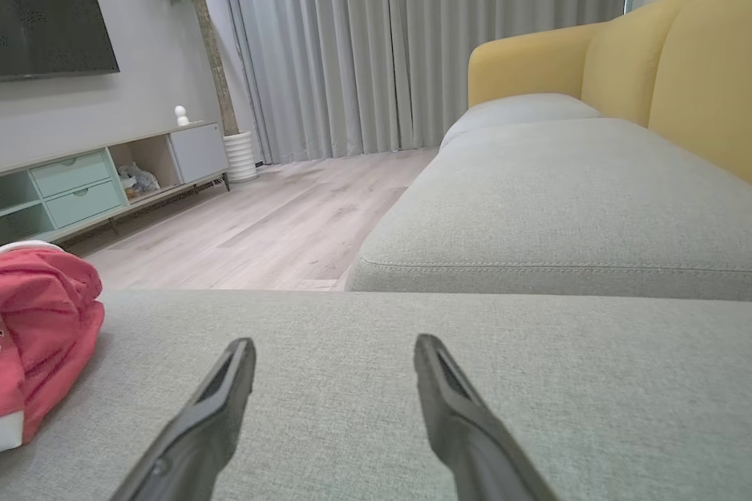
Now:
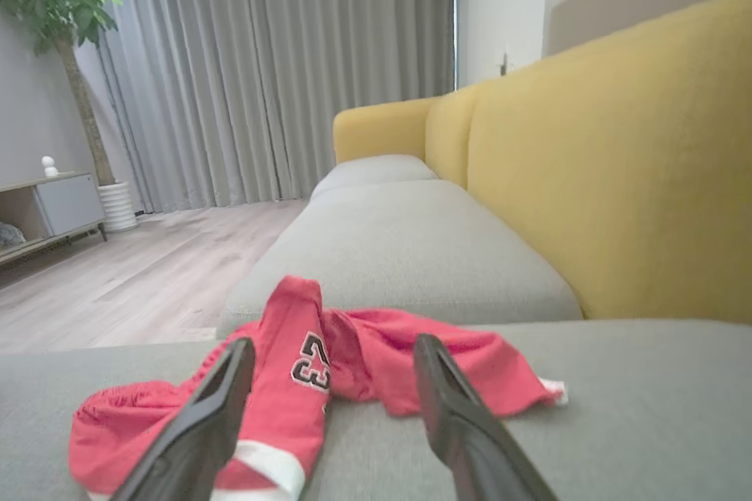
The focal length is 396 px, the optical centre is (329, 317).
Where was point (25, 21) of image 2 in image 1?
out of view
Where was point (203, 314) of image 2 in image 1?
[319, 266]
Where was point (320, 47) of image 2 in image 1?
out of view
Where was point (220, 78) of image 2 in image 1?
[345, 17]
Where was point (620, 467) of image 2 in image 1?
out of view
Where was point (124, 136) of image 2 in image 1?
[248, 85]
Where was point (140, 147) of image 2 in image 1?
[263, 96]
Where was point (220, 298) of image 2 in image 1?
[336, 251]
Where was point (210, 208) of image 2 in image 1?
[326, 159]
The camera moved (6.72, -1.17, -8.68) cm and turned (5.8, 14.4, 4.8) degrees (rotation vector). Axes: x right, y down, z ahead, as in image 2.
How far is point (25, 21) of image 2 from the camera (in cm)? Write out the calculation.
In image 1: out of view, so can't triangulate
Depth ≈ 253.6 cm
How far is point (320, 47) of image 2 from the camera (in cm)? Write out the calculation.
In image 1: out of view, so can't triangulate
Depth ≈ 312.8 cm
